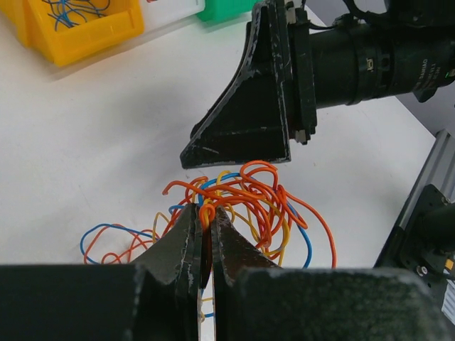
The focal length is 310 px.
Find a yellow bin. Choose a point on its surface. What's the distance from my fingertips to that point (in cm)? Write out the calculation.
Where the fingertips would meet: pixel (207, 212), depth ≈ 14.9 cm
Yellow bin: pixel (65, 44), depth ≈ 29.4 cm
Ahead = object depth − fingertip depth = 29.4 − 14.9 = 14.5 cm
Right of the fingertips ≈ -13.8 cm
Down from the fingertips ≈ -14.3 cm
Distance = √(ahead² + right² + down²) = √(14.5² + (-13.8)² + (-14.3)²) = 24.6 cm
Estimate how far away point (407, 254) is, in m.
0.41
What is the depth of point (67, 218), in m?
0.26
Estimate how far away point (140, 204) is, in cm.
29.7
